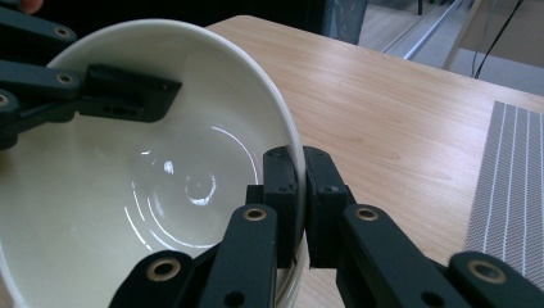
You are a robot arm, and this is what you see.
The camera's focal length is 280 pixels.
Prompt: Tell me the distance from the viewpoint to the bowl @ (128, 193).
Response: 5.7 in

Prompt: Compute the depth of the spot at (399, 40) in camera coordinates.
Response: 91.5 in

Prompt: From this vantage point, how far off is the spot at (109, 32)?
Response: 3.5 in

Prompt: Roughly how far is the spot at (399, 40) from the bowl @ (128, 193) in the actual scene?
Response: 104.5 in

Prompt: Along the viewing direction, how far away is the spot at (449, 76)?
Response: 16.6 in

